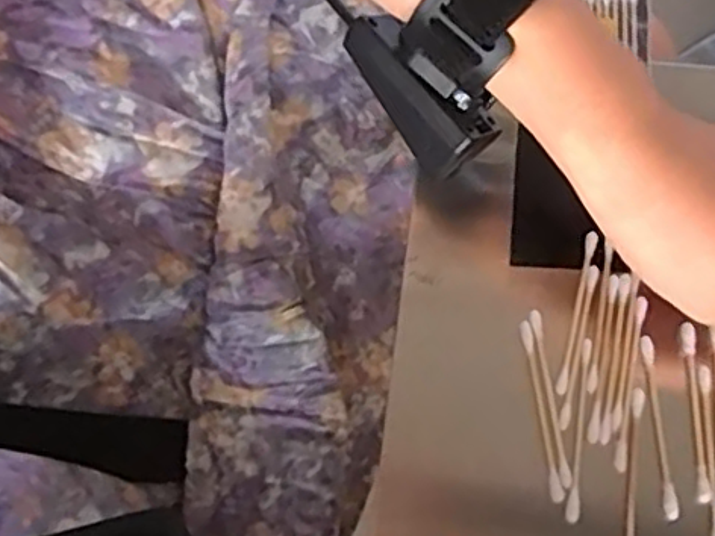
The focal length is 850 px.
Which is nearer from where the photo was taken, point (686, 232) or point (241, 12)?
point (686, 232)

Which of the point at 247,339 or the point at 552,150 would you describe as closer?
the point at 552,150

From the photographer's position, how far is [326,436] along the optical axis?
16.81 inches

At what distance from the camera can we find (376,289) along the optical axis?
46.7 centimetres

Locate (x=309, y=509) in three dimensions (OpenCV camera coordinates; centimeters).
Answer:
(-2.1, 11.3, 41.1)

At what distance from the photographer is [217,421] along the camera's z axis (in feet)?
1.418

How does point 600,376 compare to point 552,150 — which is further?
point 600,376

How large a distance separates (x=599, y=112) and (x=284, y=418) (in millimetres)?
224

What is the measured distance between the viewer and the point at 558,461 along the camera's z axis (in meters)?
0.328

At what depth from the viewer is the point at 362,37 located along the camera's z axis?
1.109 ft

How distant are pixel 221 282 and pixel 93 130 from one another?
0.086 m

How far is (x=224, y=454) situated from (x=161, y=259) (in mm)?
101

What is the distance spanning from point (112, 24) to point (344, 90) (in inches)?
4.17

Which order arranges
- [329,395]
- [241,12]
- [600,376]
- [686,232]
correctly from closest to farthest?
[686,232], [600,376], [241,12], [329,395]

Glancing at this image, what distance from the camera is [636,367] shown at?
1.104 feet

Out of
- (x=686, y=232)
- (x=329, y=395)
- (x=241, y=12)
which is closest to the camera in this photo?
(x=686, y=232)

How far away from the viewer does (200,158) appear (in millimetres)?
398

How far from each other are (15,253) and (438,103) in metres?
0.181

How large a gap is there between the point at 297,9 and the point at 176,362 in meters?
0.191

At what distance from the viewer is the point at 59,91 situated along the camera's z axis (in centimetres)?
36.6

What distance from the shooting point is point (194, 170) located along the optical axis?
0.399 meters

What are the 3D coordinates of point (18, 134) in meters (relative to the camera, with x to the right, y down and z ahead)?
(-0.136, -0.055, 0.364)

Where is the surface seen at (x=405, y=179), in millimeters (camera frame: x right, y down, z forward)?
(27, -48, 453)
